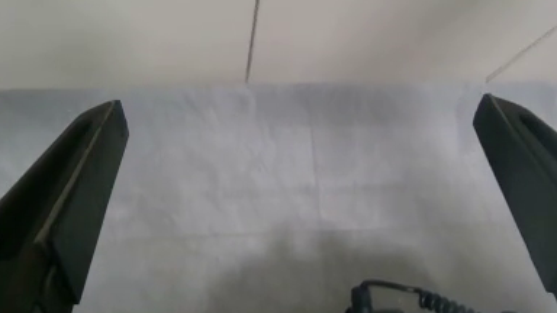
Pixel (377, 176) lies at roughly 78 centimeters from the camera.
Between pixel (206, 215) and pixel (337, 270), the distance is 22 centimeters.
Between pixel (206, 215) and pixel (245, 15), the one more in the foreground is pixel (245, 15).
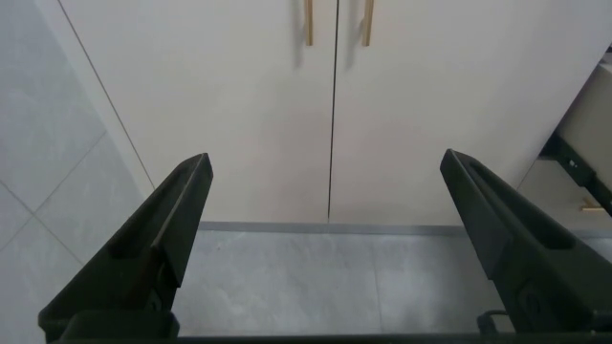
Pixel (543, 197) lies at roughly 64 centimeters from the camera.
Between pixel (363, 36) and pixel (425, 262), the distance is 56 centimeters.
Between pixel (425, 262) and pixel (177, 77), the one more in the foreground is pixel (177, 77).
